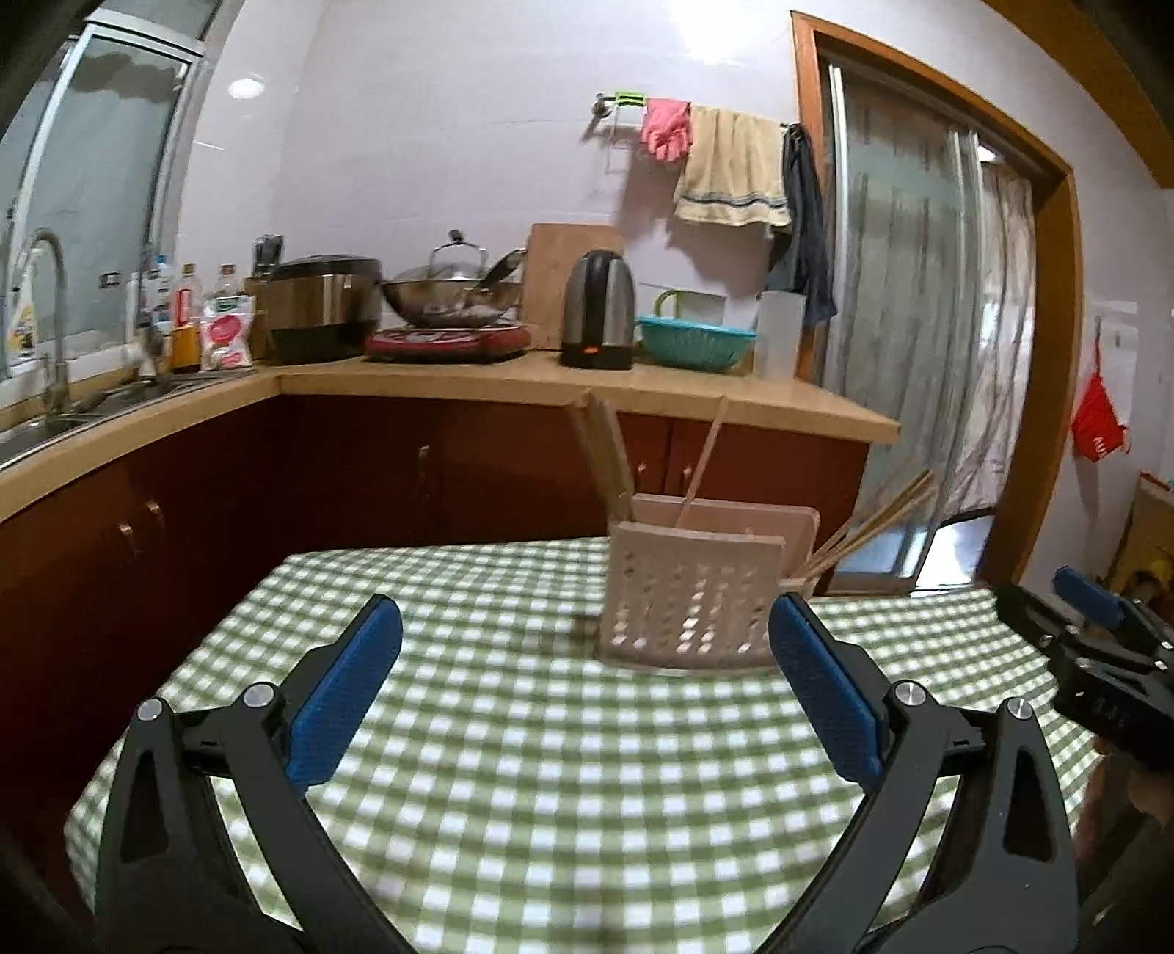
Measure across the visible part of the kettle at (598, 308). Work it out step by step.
Real span ≈ 13.3 cm
Endpoints: (564, 306), (634, 311)
Span in the image = √((634 − 564)² + (311 − 306)²) = 70 px
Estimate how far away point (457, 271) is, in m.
0.78
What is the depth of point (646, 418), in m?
0.69
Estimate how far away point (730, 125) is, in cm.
88.5
